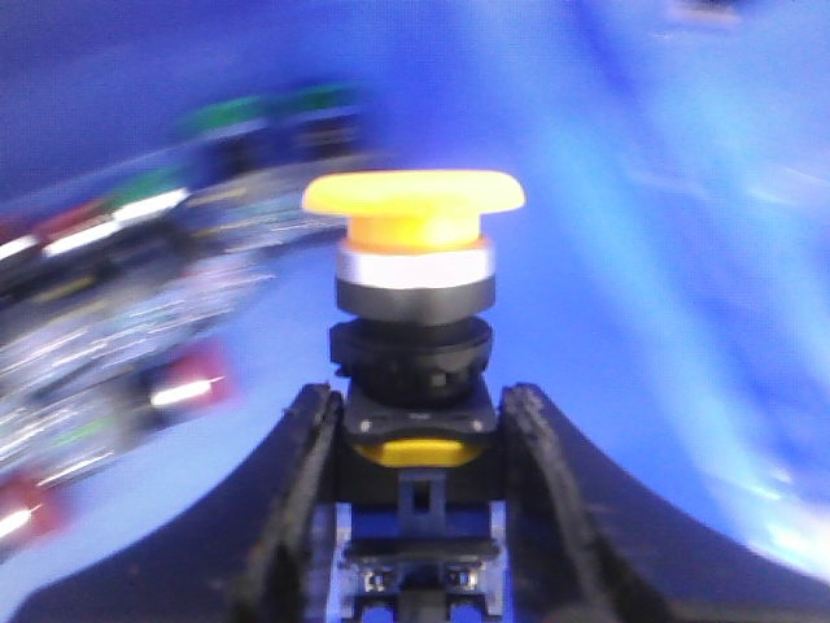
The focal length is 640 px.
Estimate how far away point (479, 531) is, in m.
0.068
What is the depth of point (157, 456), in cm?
29.3
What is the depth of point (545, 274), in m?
0.251
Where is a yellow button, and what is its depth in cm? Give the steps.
Pixel: (402, 210)
Edges: (414, 170), (414, 252)
Apparent size = 252 − 170 = 82 px
Actual size ≈ 1.5 cm
Depth = focal length × actual size ÷ apparent size = 640 × 1.5 ÷ 82 = 11.7 cm
